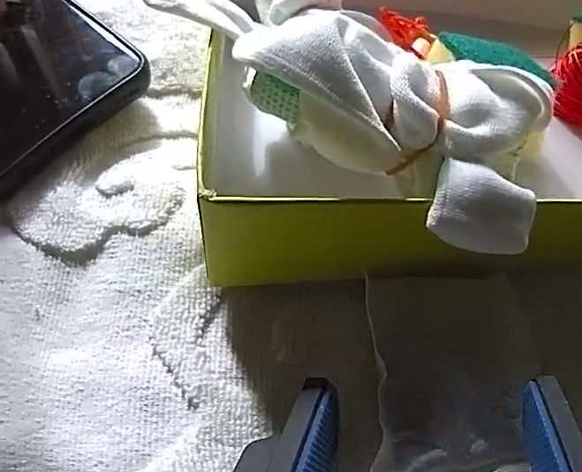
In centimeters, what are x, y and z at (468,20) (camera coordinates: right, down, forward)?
(7.9, -10.2, 23.1)

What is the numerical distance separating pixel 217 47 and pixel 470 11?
139 mm

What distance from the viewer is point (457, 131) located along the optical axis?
0.389 ft

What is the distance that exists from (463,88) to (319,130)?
0.121 ft

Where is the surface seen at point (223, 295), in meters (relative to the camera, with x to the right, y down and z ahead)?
(-0.018, 0.016, 0.146)

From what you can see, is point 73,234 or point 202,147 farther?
point 73,234

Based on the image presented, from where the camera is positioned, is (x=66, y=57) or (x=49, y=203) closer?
(x=49, y=203)

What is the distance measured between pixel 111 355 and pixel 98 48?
0.376 ft

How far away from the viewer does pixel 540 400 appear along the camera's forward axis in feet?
0.32

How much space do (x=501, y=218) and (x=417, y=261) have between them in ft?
0.09

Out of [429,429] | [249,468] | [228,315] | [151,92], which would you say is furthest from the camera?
[151,92]

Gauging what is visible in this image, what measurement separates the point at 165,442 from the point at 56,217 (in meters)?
0.08

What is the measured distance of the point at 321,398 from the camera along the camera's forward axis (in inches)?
4.50

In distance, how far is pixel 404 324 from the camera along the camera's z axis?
135 mm

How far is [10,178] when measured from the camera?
15.8 cm

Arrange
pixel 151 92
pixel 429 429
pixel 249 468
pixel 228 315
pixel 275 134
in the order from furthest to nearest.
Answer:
pixel 151 92 → pixel 275 134 → pixel 228 315 → pixel 429 429 → pixel 249 468

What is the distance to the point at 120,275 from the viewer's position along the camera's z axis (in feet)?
0.49

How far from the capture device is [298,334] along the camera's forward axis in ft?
0.46

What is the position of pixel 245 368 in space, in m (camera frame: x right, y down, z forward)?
(-0.012, 0.033, 0.135)

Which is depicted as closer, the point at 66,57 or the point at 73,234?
the point at 73,234

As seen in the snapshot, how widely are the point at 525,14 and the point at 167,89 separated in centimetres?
17.1

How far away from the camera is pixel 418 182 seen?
0.13m

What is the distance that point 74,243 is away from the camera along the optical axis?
6.01 inches
